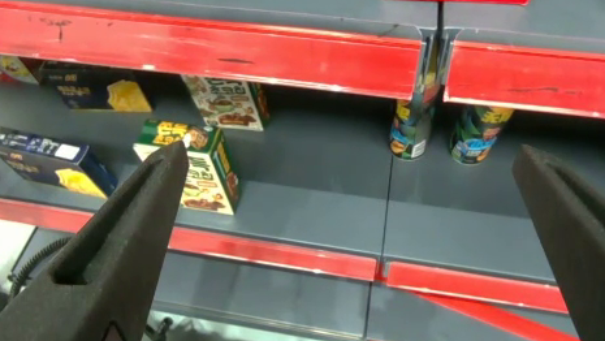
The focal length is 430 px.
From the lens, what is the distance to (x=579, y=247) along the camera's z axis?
0.091 meters

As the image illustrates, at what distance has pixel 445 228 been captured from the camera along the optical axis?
0.655 m

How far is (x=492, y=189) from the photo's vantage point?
685mm

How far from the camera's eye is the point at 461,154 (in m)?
0.698

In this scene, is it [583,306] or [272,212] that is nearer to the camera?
[583,306]

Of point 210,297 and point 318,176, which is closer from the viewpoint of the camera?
point 318,176

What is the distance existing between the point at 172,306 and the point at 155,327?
76mm

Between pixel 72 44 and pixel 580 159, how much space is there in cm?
74.6

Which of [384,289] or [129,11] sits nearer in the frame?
[129,11]

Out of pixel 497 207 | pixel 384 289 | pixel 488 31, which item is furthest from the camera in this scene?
pixel 384 289

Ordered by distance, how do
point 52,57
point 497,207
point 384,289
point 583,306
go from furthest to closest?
point 384,289, point 497,207, point 52,57, point 583,306

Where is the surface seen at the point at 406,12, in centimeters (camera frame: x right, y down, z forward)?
(7.0, -10.7, 28.4)

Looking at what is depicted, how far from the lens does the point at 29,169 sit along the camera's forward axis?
695mm

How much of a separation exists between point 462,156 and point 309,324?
1.807 ft

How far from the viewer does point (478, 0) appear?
283 millimetres

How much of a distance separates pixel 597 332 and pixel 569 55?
9.22 inches

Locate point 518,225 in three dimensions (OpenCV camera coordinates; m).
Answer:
(0.338, 0.086, 0.653)

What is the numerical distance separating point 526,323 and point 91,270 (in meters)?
1.089

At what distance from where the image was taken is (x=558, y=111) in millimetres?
285

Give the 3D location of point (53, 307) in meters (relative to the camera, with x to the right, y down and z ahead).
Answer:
(-0.041, 0.023, 0.073)

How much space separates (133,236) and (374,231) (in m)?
0.590

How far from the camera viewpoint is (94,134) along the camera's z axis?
79.2 centimetres

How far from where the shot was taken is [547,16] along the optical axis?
0.904ft
